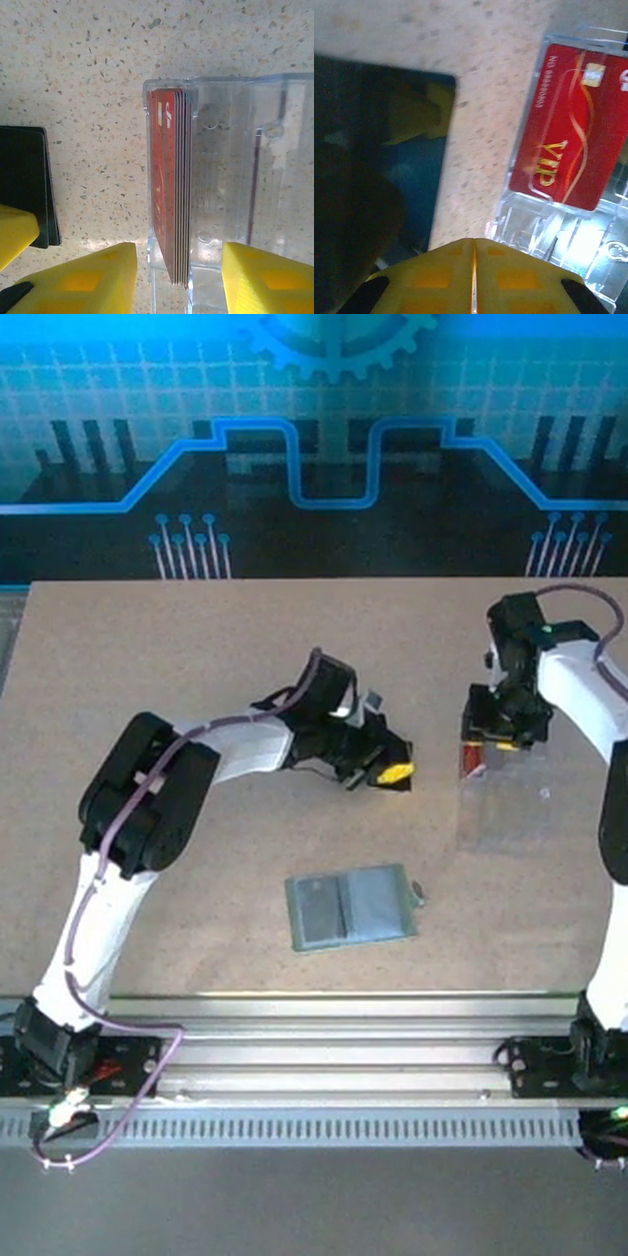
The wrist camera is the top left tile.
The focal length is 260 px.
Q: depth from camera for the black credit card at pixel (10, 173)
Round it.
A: Seen from the camera, the black credit card at pixel (10, 173) lies at a depth of 7 inches.
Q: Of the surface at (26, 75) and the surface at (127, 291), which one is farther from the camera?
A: Of the surface at (127, 291) and the surface at (26, 75), the one with the larger depth is the surface at (26, 75).
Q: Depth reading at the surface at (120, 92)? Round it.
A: Along the camera's viewing axis, the surface at (120, 92) is 6 inches out.
